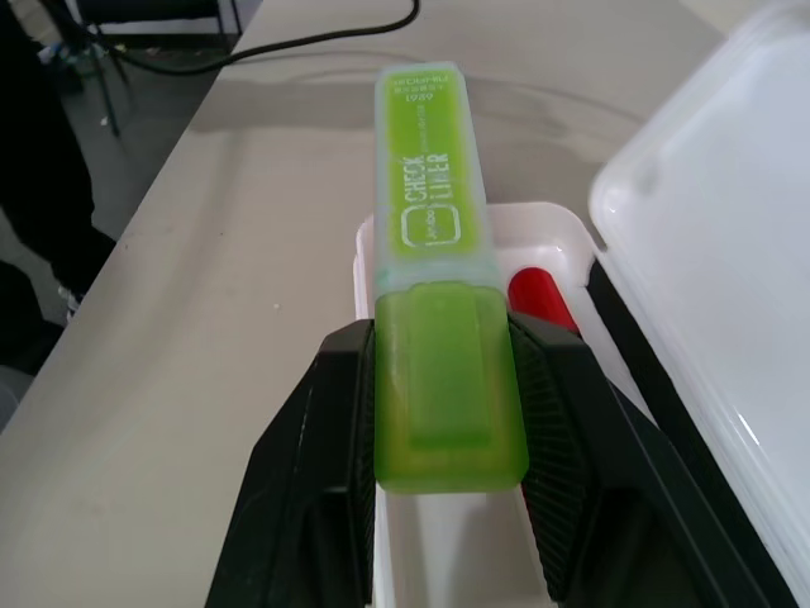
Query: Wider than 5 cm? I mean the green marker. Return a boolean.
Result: False
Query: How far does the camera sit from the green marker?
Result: 7.9 cm.
